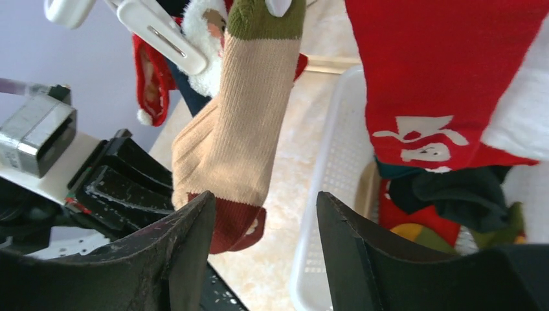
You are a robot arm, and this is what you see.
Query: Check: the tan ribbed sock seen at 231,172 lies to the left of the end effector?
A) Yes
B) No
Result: A
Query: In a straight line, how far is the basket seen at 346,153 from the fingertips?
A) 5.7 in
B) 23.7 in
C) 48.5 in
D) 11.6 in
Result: D
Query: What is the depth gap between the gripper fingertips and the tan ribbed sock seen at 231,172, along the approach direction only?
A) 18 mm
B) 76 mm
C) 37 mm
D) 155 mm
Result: A
